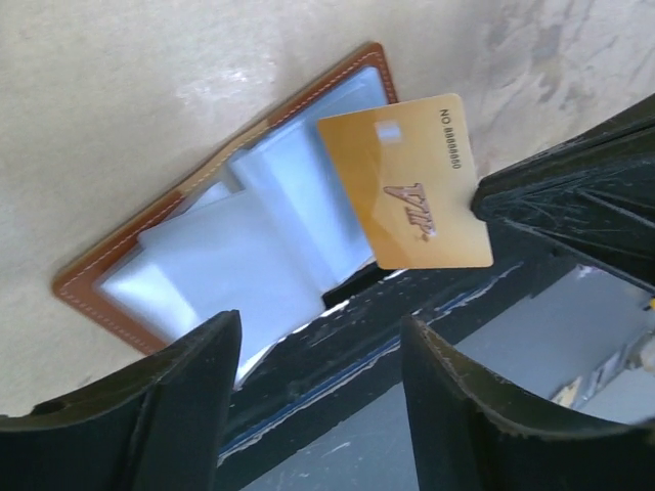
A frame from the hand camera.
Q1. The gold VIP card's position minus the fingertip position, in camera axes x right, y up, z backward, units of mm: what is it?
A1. 28, 62, -13

